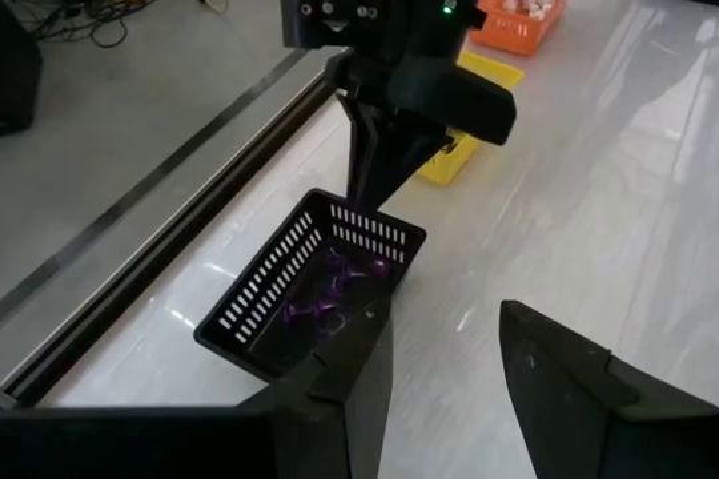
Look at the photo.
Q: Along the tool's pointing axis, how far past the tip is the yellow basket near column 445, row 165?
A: In the pointing direction, the distance still to close between the jaws and the yellow basket near column 445, row 165 is 31 cm.
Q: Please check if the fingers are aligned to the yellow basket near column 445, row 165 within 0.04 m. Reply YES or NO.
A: YES
